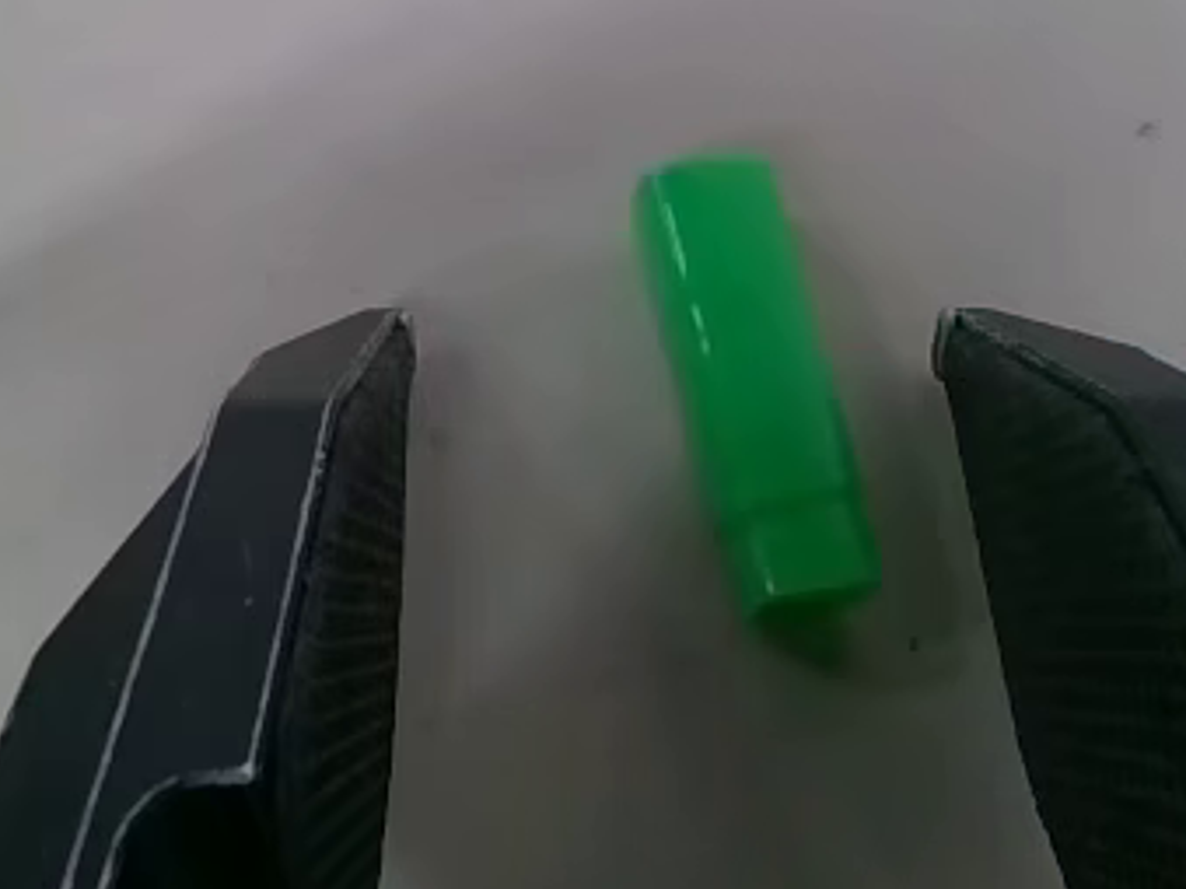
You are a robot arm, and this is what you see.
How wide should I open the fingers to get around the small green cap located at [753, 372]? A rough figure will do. 1cm.
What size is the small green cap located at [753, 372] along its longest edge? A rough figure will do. 3cm.
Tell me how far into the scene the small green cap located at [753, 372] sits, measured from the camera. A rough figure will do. 10cm.
